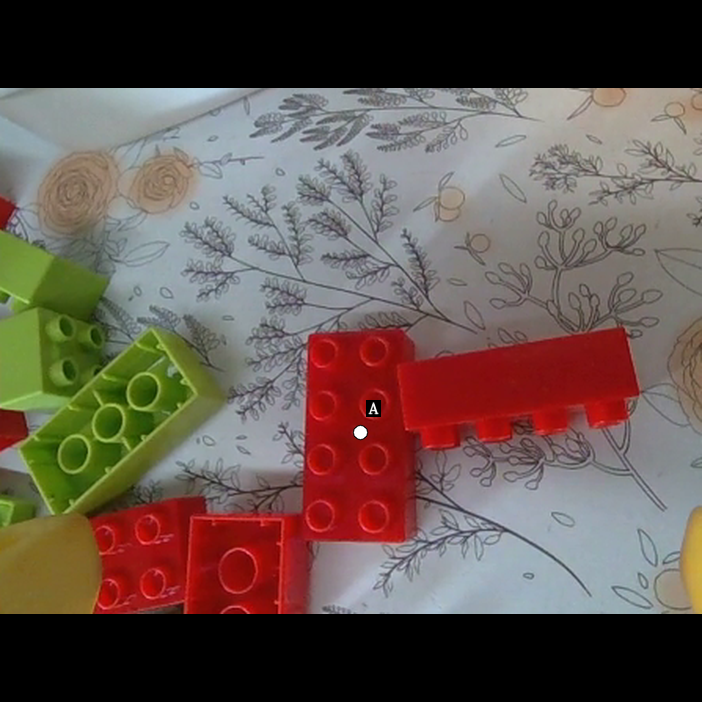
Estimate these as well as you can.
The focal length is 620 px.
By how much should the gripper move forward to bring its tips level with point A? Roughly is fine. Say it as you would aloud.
three inches
